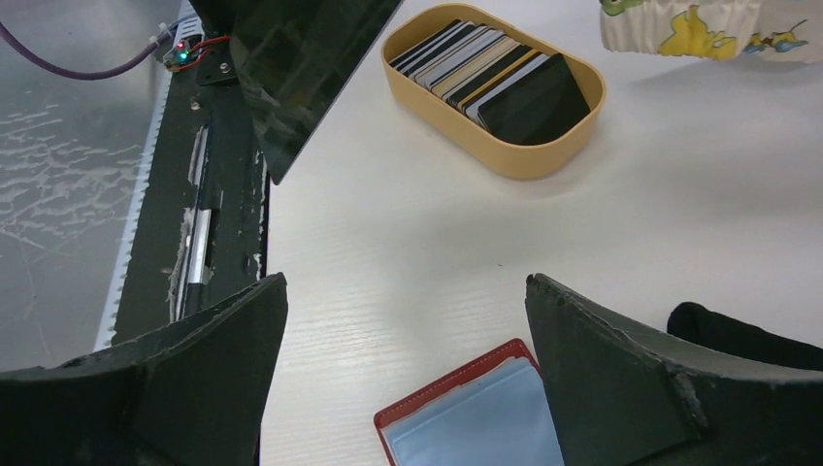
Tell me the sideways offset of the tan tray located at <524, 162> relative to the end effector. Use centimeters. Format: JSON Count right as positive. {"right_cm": 8.4}
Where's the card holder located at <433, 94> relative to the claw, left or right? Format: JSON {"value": "right"}
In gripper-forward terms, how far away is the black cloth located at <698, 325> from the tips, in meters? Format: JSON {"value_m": 0.027}
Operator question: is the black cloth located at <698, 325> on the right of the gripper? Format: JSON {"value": true}
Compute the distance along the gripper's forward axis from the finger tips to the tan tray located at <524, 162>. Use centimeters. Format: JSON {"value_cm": 14.7}
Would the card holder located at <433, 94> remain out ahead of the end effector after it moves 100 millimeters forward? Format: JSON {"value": true}
